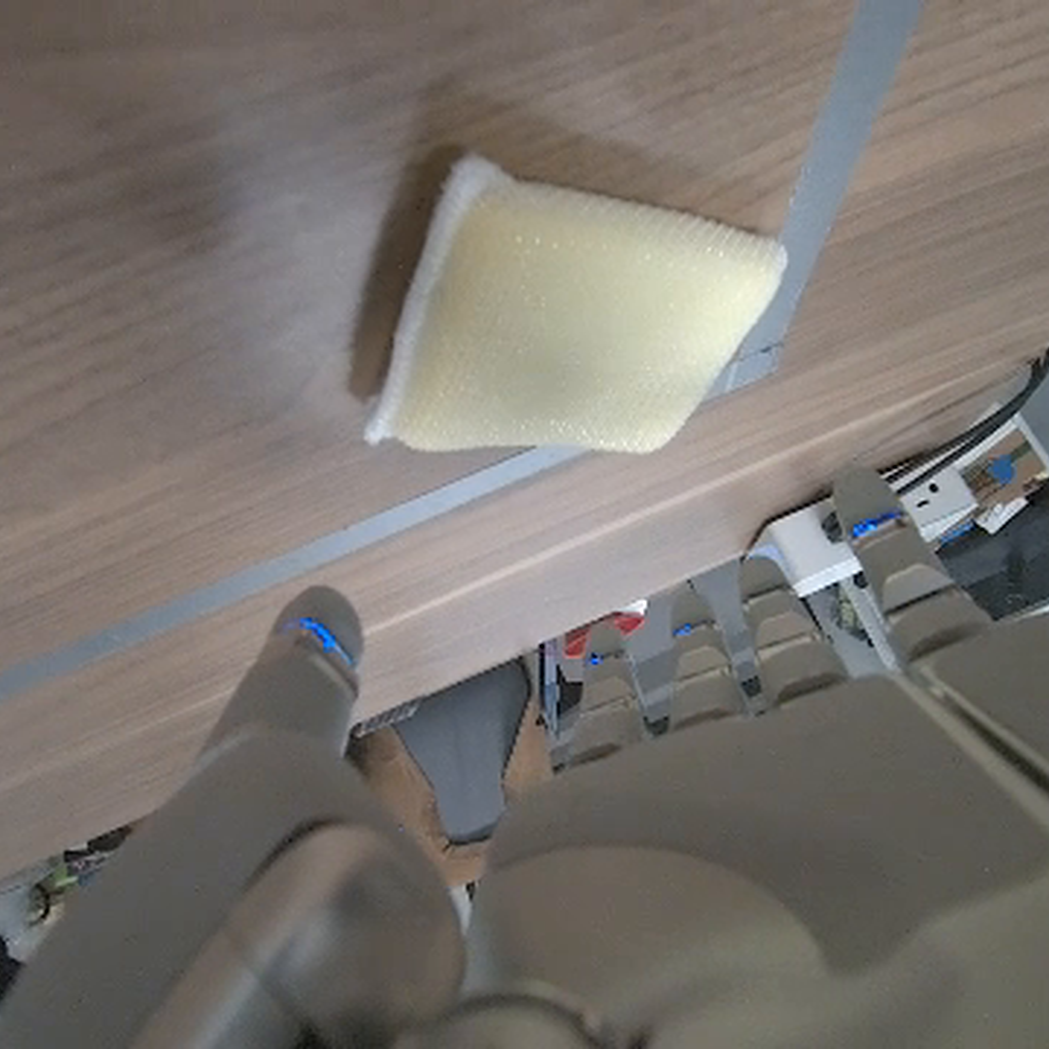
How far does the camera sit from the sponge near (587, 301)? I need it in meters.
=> ~0.159 m
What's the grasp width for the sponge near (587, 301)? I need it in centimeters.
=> ~6.6 cm
